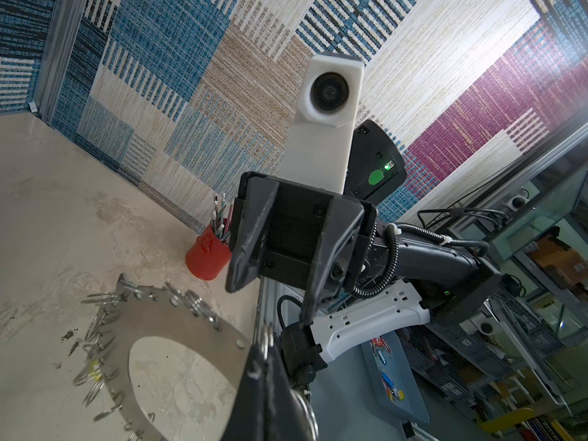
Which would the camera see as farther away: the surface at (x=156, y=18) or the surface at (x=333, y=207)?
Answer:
the surface at (x=156, y=18)
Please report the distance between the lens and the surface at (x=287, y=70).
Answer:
0.546 m
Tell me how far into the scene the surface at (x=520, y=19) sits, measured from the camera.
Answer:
0.528 m
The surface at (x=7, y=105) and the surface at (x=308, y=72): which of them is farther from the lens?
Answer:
the surface at (x=7, y=105)
